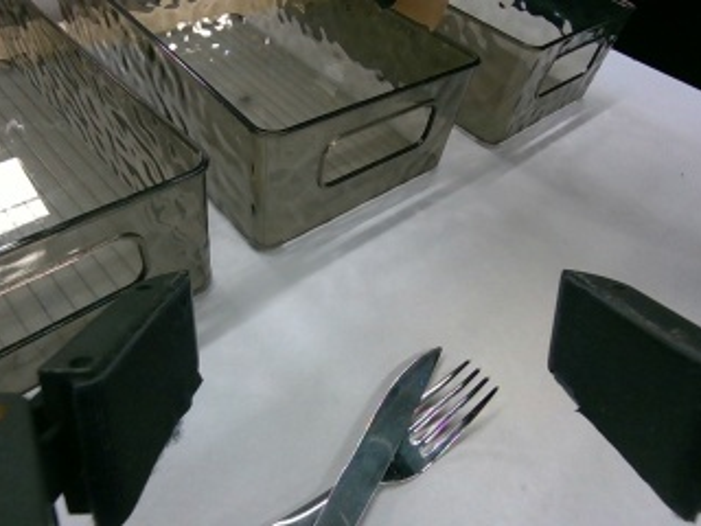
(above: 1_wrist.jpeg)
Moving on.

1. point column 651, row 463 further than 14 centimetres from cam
no
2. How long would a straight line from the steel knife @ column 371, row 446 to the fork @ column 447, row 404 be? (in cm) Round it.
approx. 4 centimetres
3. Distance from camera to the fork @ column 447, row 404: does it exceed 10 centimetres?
yes
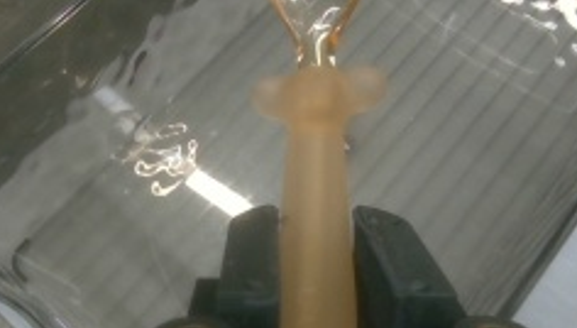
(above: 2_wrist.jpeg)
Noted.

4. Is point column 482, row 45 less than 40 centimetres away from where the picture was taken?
yes
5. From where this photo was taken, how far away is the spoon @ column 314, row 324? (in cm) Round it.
approx. 8 centimetres
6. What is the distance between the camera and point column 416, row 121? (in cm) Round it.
approx. 23 centimetres
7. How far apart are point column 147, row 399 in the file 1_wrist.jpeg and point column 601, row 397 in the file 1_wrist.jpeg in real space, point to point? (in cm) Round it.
approx. 8 centimetres
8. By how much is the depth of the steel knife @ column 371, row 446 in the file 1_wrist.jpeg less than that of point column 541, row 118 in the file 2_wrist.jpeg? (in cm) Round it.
4 centimetres
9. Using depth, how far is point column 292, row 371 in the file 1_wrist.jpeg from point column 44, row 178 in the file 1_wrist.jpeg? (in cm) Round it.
approx. 18 centimetres
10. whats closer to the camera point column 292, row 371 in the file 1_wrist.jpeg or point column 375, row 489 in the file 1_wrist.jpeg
point column 375, row 489 in the file 1_wrist.jpeg
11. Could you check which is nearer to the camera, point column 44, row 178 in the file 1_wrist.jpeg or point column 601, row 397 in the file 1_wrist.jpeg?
point column 601, row 397 in the file 1_wrist.jpeg
